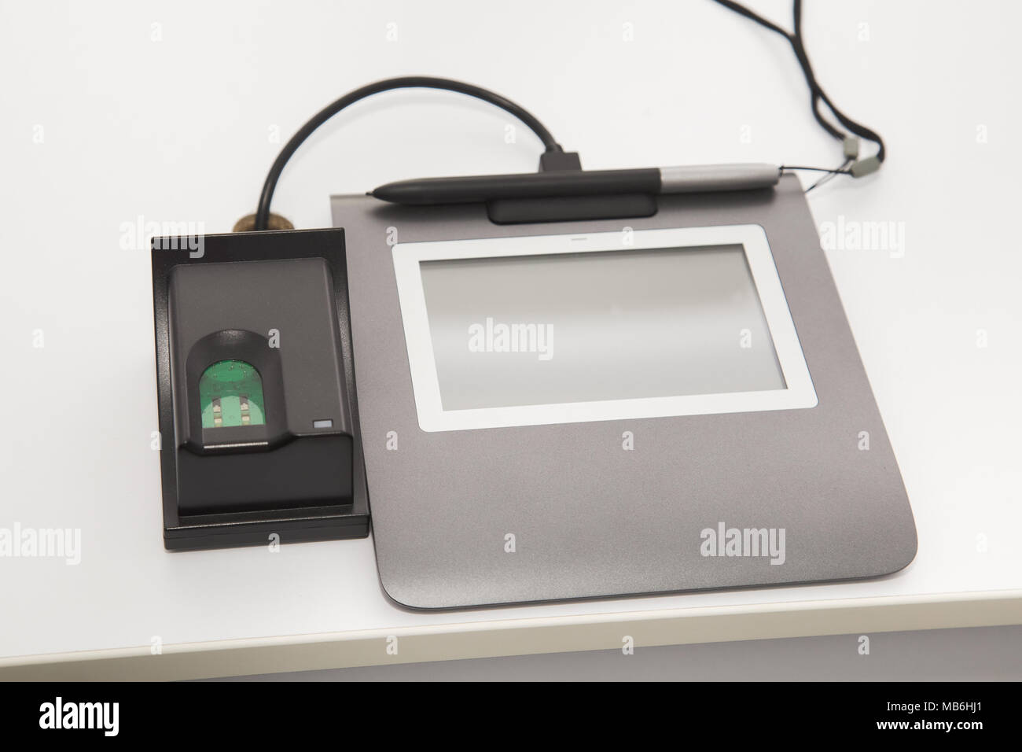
> the black scanner housing how wide
Use a full sentence.
The physical width of the black scanner housing comes out to 5.7 cm.
> Looking at this picture, how long is the white screen bezel? Use a full sentence.
The estimate for the length of the white screen bezel is 12.6 cm.
> how long the stylus pen in real life
Use a full sentence.
Measured along its longest side, the stylus pen is about 14.2 cm.
> Verify: width of the gray tablet body > 10 cm? Reply YES or NO.
YES
> What's the camera's distance to the stylus pen? Use a full sentence.
The distance between the camera and the stylus pen comes out to 50.5 cm.
> I want to know how far the white screen bezel is from the camera. Use a full sentence.
From where the picture was taken, the white screen bezel is about 45.9 cm away.
